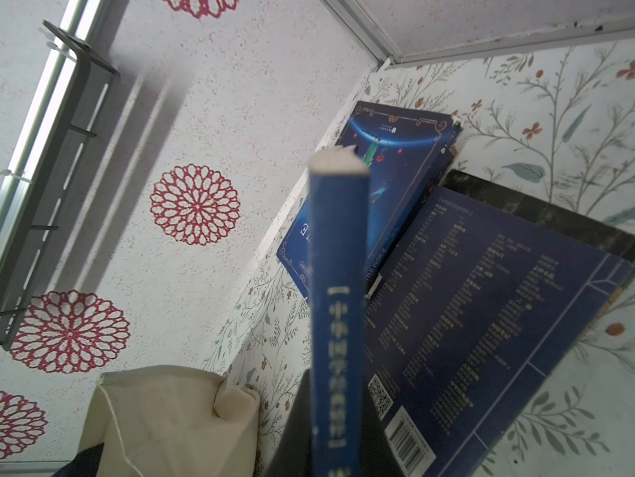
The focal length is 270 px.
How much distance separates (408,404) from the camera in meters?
0.177

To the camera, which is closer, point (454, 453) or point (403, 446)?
point (454, 453)

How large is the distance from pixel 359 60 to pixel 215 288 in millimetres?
598

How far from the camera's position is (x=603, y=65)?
187 millimetres

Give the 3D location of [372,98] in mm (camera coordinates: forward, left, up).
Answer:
(478, -101, 238)

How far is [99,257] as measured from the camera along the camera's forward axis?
1.880 ft

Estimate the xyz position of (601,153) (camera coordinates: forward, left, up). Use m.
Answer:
(0.170, -0.195, 0.054)

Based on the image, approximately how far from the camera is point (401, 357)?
190 millimetres

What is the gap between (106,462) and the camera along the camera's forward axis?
25.8 centimetres

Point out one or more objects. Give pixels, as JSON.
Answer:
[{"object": "held book", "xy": [339, 288]}]

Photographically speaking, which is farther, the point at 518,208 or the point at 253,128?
the point at 253,128

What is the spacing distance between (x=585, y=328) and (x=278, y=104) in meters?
0.567

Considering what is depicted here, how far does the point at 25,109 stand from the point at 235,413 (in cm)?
54.6

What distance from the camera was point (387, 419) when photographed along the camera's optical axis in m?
0.187

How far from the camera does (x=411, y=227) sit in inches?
8.76

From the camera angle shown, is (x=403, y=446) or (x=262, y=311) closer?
(x=403, y=446)

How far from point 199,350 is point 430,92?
2.514 ft

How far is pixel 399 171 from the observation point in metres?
0.242
